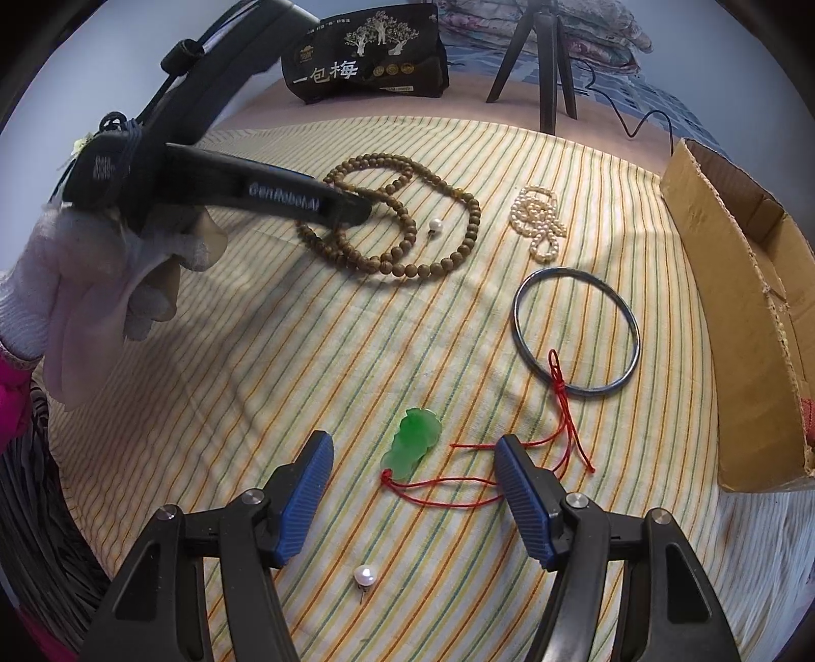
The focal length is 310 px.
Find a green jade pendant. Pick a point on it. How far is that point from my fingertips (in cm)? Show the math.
Where the fingertips would meet: at (412, 439), depth ≈ 12.9 cm
Green jade pendant: at (420, 428), depth ≈ 12.1 cm
Ahead = object depth − fingertip depth = 12.1 − 12.9 = -0.8 cm
Right of the fingertips ≈ 0.3 cm
Down from the fingertips ≈ -0.7 cm
Total distance = √(ahead² + right² + down²) = √((-0.8)² + 0.3² + (-0.7)²) = 1.1 cm
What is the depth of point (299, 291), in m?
0.159
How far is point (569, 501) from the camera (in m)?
0.070
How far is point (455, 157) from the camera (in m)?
0.209
